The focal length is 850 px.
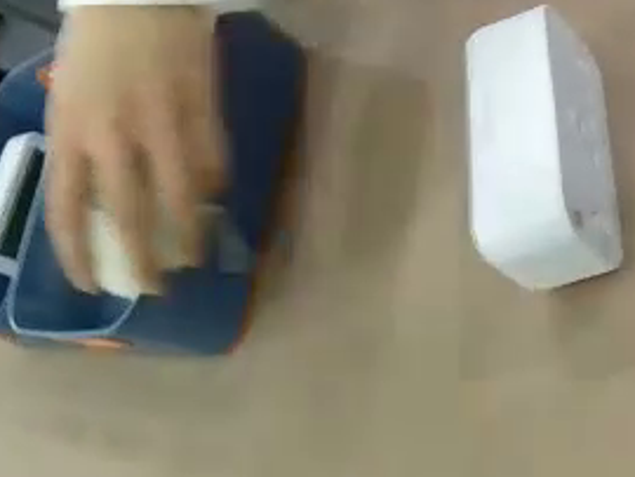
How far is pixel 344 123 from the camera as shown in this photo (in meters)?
0.60

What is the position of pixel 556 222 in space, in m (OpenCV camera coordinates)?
(0.105, -0.009, 0.366)

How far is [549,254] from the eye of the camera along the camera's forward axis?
38.2cm

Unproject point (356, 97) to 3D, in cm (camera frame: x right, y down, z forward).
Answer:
(2.8, -10.1, 60.2)

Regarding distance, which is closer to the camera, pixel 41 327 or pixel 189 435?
pixel 189 435

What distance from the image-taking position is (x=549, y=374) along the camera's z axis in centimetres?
41.9

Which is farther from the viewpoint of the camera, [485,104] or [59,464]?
[59,464]

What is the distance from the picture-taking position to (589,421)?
1.290 feet

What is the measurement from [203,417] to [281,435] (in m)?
0.09

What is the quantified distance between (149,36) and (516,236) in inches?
8.46

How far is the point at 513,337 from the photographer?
44.2cm

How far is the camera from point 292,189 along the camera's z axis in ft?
2.01

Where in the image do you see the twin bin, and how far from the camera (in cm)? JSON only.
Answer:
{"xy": [245, 259], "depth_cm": 59.5}

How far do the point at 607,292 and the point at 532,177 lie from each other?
0.264ft

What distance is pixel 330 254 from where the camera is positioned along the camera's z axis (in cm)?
56.2

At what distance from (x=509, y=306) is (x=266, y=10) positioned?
15.17 inches

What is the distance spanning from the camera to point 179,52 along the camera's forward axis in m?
0.44

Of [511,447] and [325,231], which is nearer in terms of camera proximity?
[511,447]
